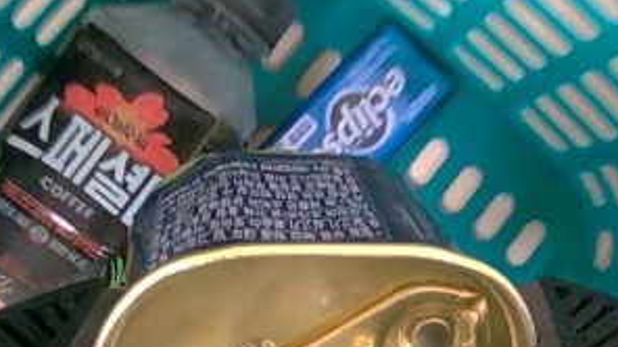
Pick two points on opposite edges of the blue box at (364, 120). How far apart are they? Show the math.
Physical size ≈ 3.6 cm
Edges: (324, 80), (395, 151)
Size in the image = sqrt((395 - 324)^2 + (151 - 80)^2) = 100 px
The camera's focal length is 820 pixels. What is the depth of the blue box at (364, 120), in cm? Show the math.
Depth = focal length * physical size / size in the image = 820 * 3.6 / 100 = 29.5 cm
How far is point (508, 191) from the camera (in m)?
0.334
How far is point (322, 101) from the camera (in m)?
0.295
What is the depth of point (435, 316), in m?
0.107
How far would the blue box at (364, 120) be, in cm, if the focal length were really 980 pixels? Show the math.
Depth = focal length * physical size / size in the image = 980 * 3.6 / 100 = 35.3 cm
